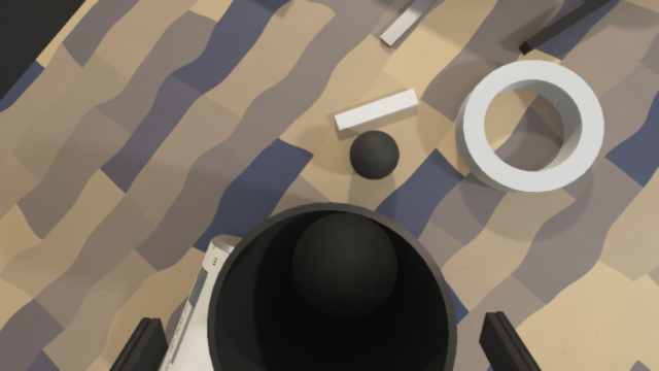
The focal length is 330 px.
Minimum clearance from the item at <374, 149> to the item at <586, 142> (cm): 5.4 cm
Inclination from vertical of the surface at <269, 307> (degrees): 1 deg
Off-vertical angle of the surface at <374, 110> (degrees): 89 deg
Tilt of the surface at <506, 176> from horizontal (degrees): 0 deg
